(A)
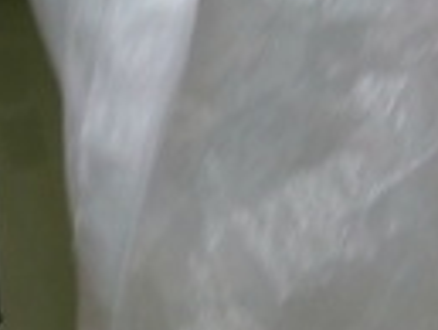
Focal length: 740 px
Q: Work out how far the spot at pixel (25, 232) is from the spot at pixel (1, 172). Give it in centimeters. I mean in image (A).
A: 2.3 cm
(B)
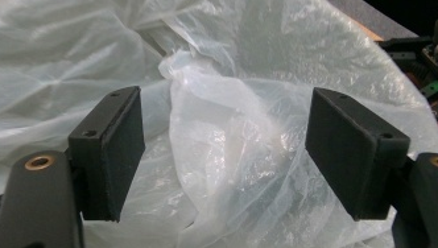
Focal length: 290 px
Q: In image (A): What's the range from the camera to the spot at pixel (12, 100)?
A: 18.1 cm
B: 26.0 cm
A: A
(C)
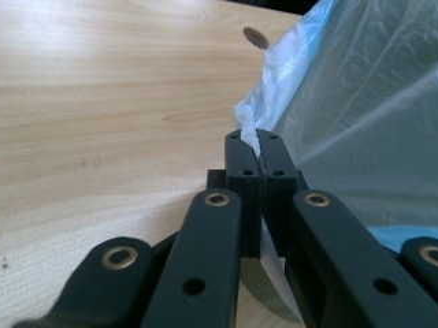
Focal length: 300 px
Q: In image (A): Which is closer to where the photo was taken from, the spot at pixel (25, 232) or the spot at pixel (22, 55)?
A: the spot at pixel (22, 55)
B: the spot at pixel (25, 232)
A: A
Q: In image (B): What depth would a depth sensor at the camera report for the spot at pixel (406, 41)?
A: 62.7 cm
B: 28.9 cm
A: B
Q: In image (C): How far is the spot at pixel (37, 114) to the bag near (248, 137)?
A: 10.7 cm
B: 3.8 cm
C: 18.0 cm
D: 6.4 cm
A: C
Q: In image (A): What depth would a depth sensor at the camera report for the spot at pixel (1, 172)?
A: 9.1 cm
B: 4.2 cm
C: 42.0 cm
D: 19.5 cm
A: D
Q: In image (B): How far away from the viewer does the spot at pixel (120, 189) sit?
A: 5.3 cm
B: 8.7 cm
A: B
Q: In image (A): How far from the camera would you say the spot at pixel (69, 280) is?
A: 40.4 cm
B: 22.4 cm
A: B
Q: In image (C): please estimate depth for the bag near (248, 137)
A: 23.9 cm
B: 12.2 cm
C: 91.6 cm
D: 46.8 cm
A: B
